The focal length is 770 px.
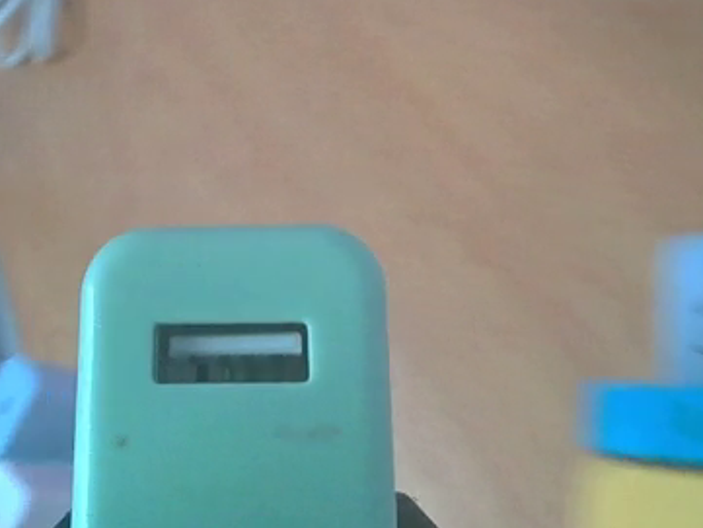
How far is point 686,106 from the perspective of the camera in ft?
0.92

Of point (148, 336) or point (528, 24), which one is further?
point (528, 24)

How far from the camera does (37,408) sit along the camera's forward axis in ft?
0.99

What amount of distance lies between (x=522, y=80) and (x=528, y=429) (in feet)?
0.44

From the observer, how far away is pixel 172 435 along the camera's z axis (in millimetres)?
64

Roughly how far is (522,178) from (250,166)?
0.437ft

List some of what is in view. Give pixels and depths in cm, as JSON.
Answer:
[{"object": "plug", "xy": [230, 472], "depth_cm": 6.4}]

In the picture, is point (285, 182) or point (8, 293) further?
point (8, 293)

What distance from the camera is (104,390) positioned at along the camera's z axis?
6.4 centimetres

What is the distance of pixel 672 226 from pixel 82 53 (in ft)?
1.16

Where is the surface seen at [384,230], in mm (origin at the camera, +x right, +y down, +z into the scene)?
(13, -14, 324)

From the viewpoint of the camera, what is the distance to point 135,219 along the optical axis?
39.9 centimetres

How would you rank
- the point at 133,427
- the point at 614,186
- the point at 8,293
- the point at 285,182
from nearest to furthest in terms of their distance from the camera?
1. the point at 133,427
2. the point at 614,186
3. the point at 285,182
4. the point at 8,293

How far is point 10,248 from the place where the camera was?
1.462ft

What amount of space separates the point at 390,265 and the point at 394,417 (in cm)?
6.1

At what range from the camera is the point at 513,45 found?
31.9 cm

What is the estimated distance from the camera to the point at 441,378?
0.29m

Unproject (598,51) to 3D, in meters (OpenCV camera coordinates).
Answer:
(0.092, -0.080, 0.302)
